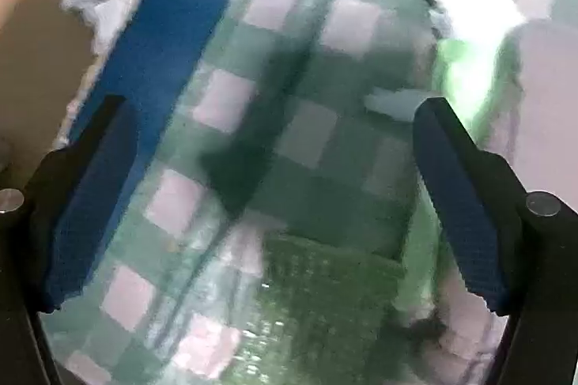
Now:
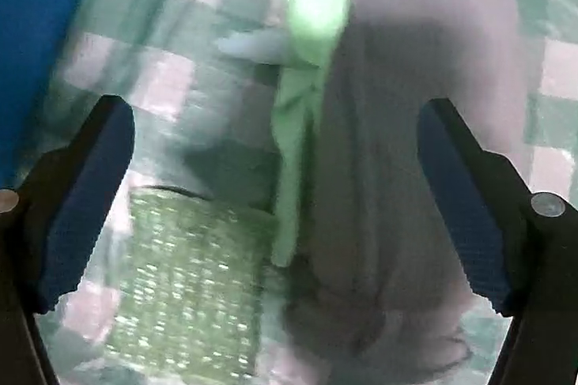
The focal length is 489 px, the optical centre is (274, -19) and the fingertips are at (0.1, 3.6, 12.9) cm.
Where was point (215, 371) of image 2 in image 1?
out of view
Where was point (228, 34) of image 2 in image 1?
[373, 89]
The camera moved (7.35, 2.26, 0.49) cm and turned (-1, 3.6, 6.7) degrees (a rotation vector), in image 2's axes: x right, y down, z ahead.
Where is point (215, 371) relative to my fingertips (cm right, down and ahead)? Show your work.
Match in image 1: out of view, so can't triangulate
Estimated depth ≈ 19.3 cm
Right of the camera ≈ -3.1 cm
Down from the camera ≈ 20.3 cm
Offset = (right, down, depth) - fingertips = (-3.1, 20.3, 19.3) - (0.1, 3.6, 12.9) = (-3.2, 16.7, 6.4) cm
Would the fingertips close on that exact spot? no
